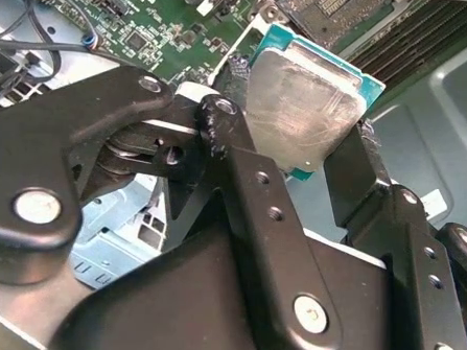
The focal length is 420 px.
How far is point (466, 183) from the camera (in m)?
0.226
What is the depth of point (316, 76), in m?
0.137
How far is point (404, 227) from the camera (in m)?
0.100
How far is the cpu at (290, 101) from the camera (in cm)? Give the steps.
Actual size ≈ 4.1 cm
Opposite edges: (249, 77), (346, 134)
Apparent size = √((346 − 249)² + (134 − 77)²) = 113 px
Distance = focal length × actual size ÷ apparent size = 420 × 4.1 ÷ 113 = 15.2 cm
